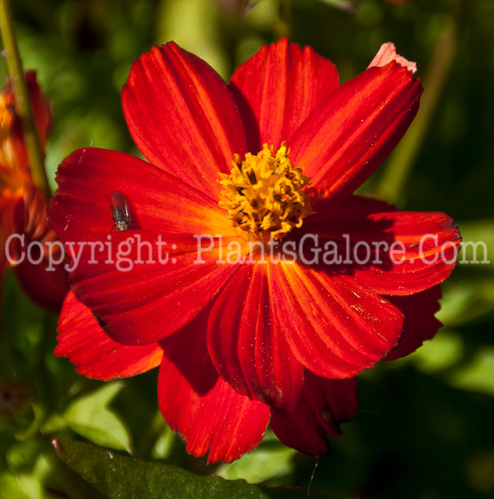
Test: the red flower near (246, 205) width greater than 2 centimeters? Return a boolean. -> True
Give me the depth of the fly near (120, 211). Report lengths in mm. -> Around 122 millimeters.
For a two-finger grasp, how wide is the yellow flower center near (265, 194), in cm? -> Around 1.1 centimeters.
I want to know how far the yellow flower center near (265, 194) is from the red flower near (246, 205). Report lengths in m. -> Around 0.003 meters.
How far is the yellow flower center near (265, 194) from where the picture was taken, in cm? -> Around 12.7 centimeters.
